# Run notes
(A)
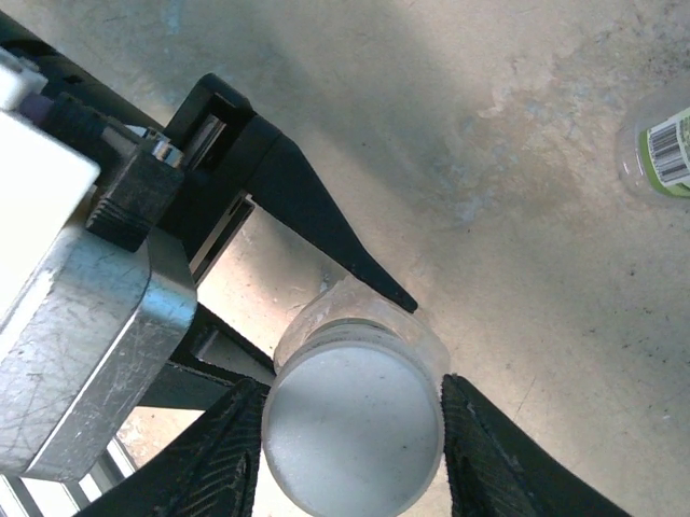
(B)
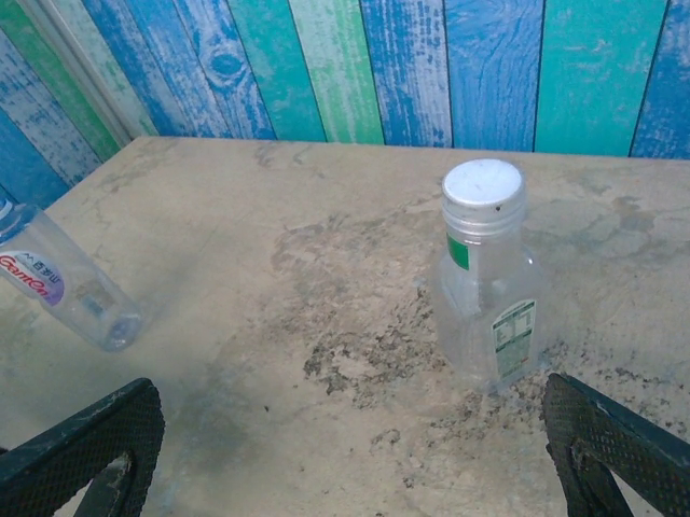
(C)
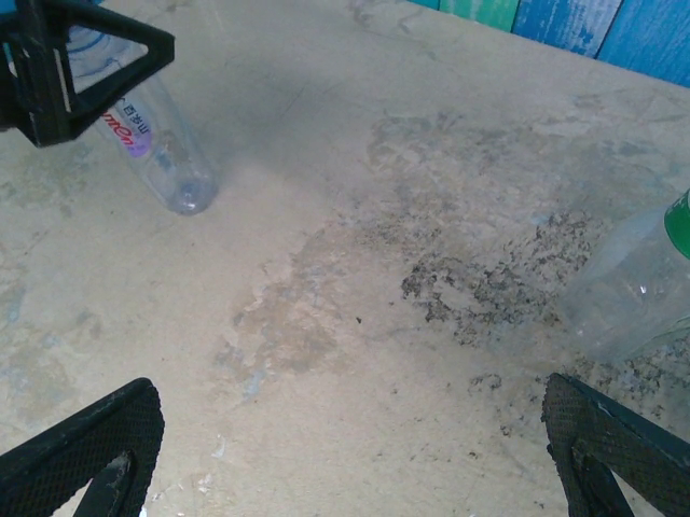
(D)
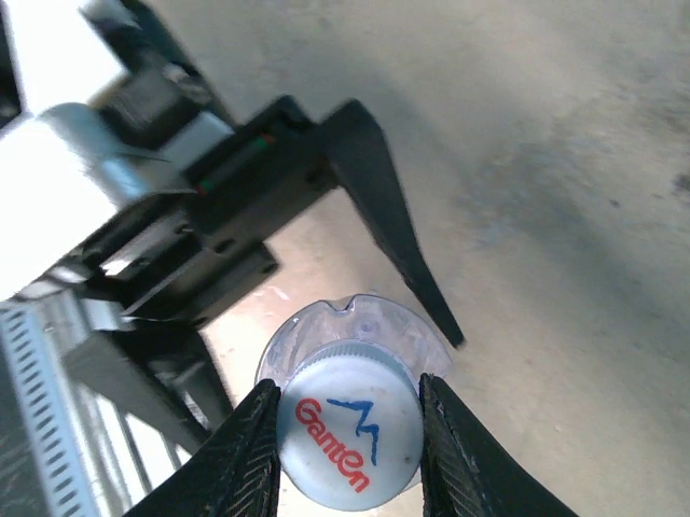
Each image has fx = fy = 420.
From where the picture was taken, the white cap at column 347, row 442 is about nine centimetres away.
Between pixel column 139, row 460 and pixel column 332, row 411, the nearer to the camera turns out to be pixel column 332, row 411.
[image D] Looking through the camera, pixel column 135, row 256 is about fifteen centimetres away.
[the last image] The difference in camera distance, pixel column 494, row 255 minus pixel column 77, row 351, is eighteen centimetres.
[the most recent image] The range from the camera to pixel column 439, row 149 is thirty-four centimetres.
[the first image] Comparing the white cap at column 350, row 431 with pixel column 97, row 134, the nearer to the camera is pixel column 97, row 134.
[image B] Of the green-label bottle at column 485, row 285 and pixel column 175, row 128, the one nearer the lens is the green-label bottle at column 485, row 285.
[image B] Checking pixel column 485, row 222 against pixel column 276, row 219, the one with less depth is pixel column 485, row 222.
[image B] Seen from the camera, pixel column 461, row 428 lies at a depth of twenty-nine centimetres.
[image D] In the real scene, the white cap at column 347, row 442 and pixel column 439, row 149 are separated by thirty centimetres, point to point.
